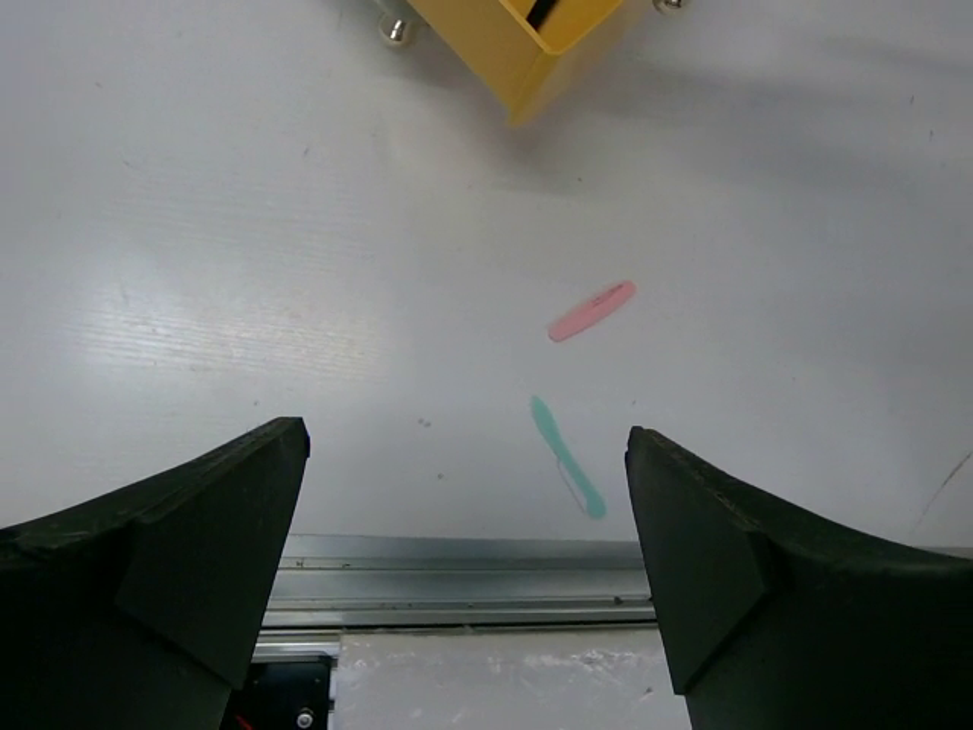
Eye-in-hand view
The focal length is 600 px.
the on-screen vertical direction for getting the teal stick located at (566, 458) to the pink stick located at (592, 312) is up
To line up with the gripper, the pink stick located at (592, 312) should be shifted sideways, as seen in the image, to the left.
